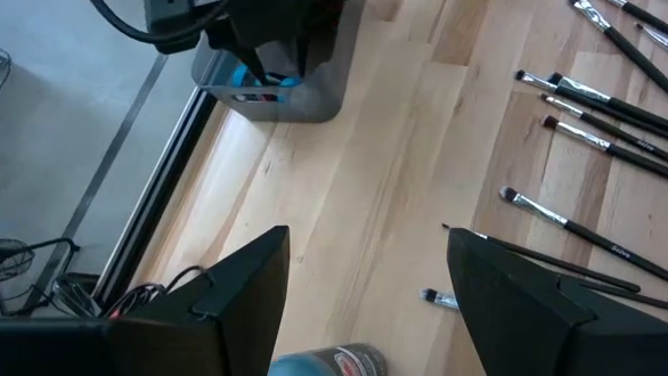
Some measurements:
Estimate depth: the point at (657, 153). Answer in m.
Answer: Estimated at 0.282 m.
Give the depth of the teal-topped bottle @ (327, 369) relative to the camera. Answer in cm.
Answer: 19.4 cm, roughly.
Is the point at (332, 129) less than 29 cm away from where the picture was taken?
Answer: no
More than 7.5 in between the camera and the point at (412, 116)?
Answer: yes
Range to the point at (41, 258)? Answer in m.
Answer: 1.601 m or so.
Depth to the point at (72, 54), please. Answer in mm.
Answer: That's 2098 mm.
